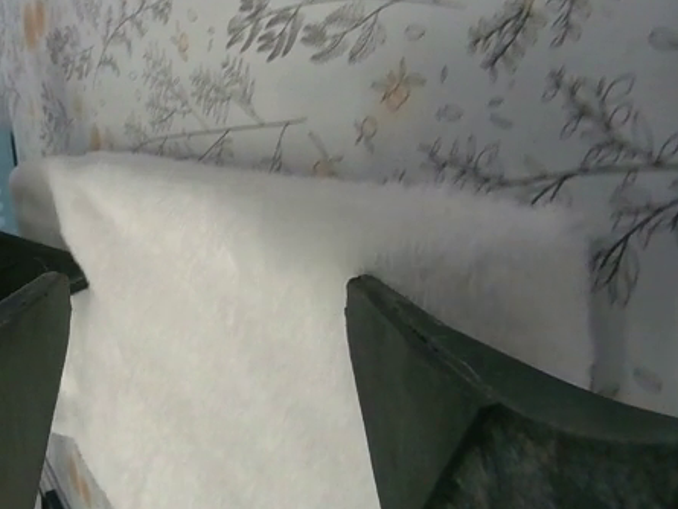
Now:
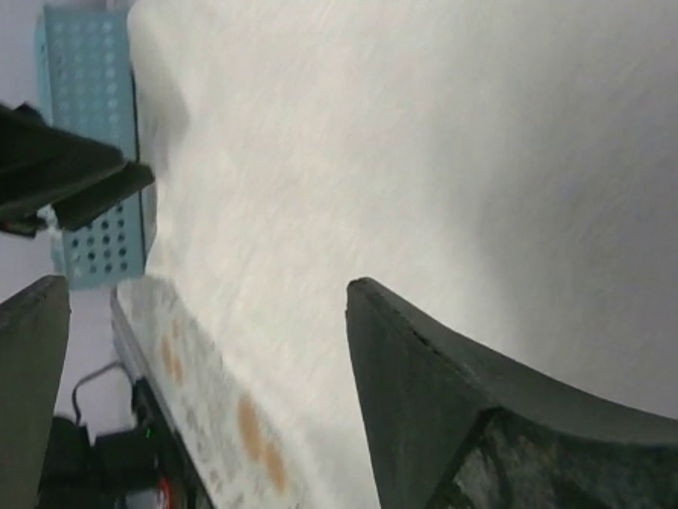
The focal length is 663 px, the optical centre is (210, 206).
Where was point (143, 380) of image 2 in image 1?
[53, 492]
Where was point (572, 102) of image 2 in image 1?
hidden
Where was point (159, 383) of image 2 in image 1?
[68, 497]
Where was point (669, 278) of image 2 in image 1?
out of view
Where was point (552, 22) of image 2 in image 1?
hidden
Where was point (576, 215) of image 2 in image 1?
hidden
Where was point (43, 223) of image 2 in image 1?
out of view
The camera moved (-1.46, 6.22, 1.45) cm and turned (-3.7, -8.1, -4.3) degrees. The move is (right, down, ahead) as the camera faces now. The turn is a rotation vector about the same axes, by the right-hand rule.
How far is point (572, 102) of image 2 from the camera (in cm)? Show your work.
Match in image 1: hidden, so can't triangulate
Depth ≈ 16.8 cm
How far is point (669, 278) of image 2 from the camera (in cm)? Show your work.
Match in image 1: out of view, so can't triangulate
Depth ≈ 14.7 cm
